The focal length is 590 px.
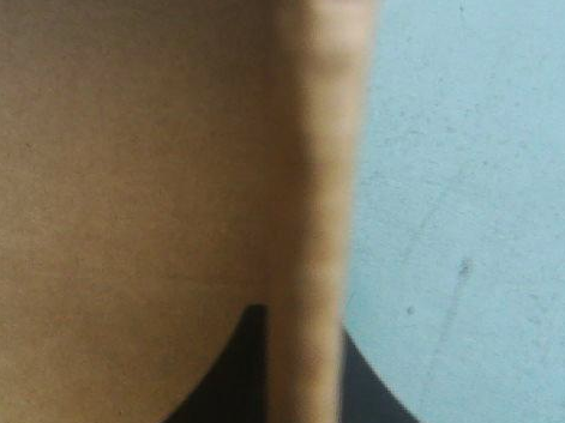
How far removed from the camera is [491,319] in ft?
1.052

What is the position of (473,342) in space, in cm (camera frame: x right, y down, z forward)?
(10.2, 7.0, 32.0)

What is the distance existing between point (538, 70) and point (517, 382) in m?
0.170

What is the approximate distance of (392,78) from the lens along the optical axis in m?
0.328

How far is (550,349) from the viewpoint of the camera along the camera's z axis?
319 millimetres

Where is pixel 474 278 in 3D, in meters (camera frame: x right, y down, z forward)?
(0.104, 0.036, 0.322)

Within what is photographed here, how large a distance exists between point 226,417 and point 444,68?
28.8cm

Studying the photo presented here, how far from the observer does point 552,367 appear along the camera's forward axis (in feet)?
1.046

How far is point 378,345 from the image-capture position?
1.053 feet

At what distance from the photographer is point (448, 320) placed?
321mm

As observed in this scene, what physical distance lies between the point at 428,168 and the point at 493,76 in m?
0.063

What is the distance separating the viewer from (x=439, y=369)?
1.049 ft

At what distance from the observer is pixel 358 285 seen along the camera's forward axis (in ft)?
1.059

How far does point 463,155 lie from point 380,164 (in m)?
0.046

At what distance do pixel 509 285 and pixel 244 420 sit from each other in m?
0.274

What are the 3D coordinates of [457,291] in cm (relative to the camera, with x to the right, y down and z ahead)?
(9.4, 4.3, 32.2)

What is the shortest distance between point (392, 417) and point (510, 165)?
0.894 ft

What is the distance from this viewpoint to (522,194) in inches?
12.77
